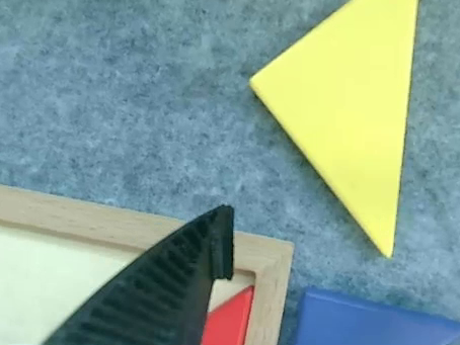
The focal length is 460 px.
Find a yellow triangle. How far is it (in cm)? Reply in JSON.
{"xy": [335, 90], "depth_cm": 13.8}
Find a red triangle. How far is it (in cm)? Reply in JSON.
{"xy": [225, 330], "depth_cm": 13.4}
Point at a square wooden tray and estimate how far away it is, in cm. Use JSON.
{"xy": [18, 255], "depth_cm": 14.9}
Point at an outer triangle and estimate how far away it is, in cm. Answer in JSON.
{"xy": [349, 336], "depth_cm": 13.1}
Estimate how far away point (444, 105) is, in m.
0.144
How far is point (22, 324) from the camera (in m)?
0.147
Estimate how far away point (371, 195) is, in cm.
13.4
